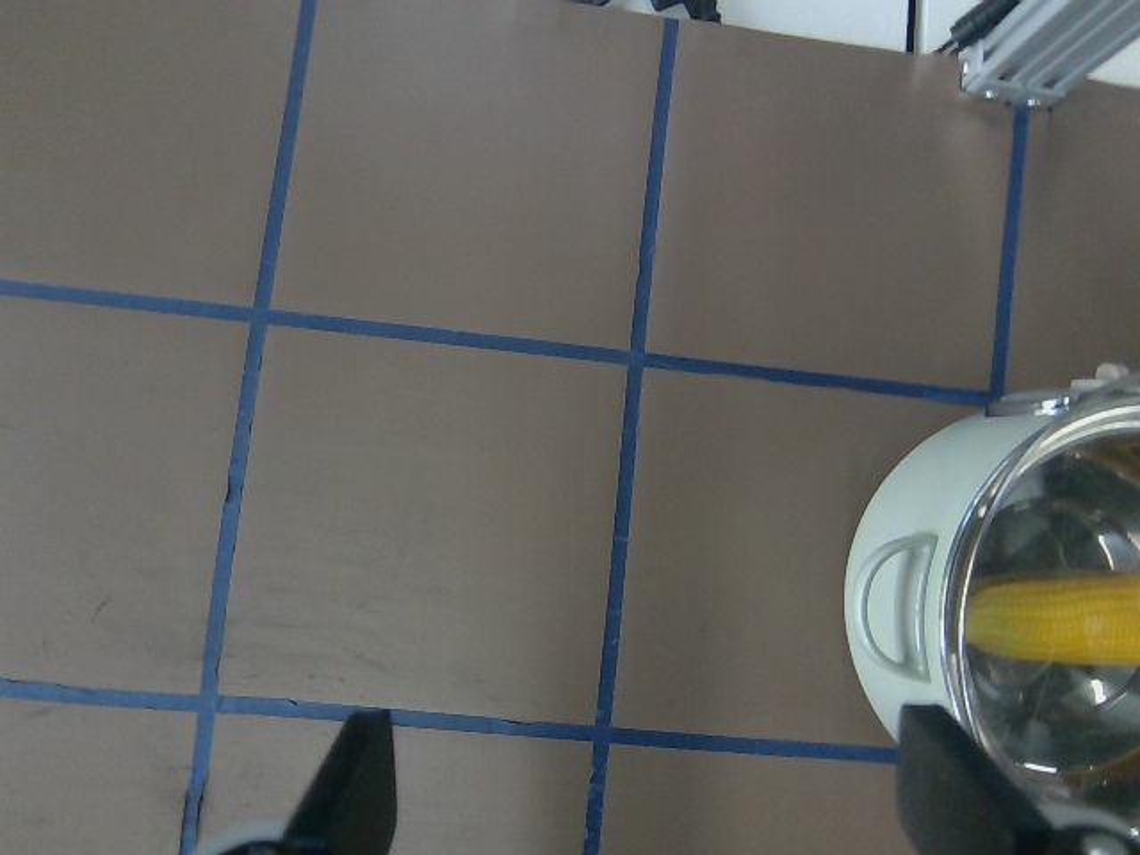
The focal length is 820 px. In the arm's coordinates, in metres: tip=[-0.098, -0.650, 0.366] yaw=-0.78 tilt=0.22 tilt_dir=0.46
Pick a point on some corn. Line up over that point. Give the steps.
Corn: at (1074, 618)
Spot straight below the gripper: (555, 579)
Offset right in the image ≈ 0.278 m
Offset up in the image ≈ -0.018 m
Image right, in the arm's axes = (cos(yaw), sin(yaw)) = (cos(-0.78), sin(-0.78)) = (0.711, -0.703)
Image up, in the arm's axes = (-sin(yaw), cos(yaw)) = (0.703, 0.711)
Move = offset right · image right + offset up · image up = 0.278 · (0.711, -0.703) + (-0.018) · (0.703, 0.711) = (0.185, -0.208) m
New position = tip + move = (-0.098, -0.650) + (0.185, -0.208) = (0.087, -0.858) m
Length of the move = √(0.185² + (-0.208)²) = 0.278 m
Lined up to begin with (within 0.02 m)? 0.278 ≥ 0.02, so no
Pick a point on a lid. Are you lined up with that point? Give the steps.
Lid: at (1042, 579)
Spot straight below the gripper: (555, 579)
Offset right in the image ≈ 0.276 m
Offset up in the image ≈ 0.001 m
Image right, in the arm's axes = (cos(yaw), sin(yaw)) = (cos(-0.78), sin(-0.78)) = (0.711, -0.703)
Image up, in the arm's axes = (-sin(yaw), cos(yaw)) = (0.703, 0.711)
Move = offset right · image right + offset up · image up = 0.276 · (0.711, -0.703) + 0.001 · (0.703, 0.711) = (0.197, -0.193) m
New position = tip + move = (-0.098, -0.650) + (0.197, -0.193) = (0.099, -0.843) m
Length of the move = √(0.197² + (-0.193)²) = 0.276 m
Lined up (within 0.02 m)? 0.276 ≥ 0.02, so no
